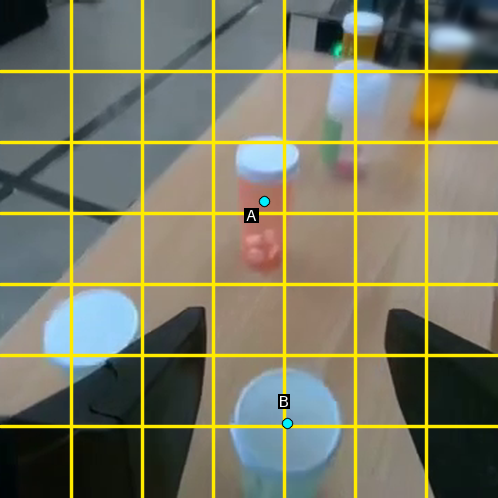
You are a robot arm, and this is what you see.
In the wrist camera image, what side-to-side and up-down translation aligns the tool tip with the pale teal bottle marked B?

5 millimetres to the left, 18 millimetres down

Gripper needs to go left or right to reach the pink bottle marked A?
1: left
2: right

1

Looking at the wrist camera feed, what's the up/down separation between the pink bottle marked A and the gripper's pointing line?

10 millimetres up

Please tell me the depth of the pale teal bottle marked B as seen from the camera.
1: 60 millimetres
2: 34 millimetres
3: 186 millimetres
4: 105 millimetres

4

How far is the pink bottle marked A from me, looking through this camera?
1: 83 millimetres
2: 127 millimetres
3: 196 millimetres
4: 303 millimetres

3

